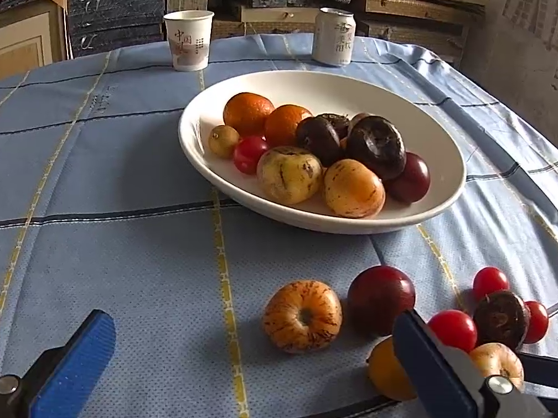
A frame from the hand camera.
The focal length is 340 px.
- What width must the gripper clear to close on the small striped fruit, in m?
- 0.041 metres.
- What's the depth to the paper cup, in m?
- 0.420 metres.
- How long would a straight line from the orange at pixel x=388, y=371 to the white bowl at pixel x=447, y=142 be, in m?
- 0.236 metres.
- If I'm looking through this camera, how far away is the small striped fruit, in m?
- 0.162 metres.
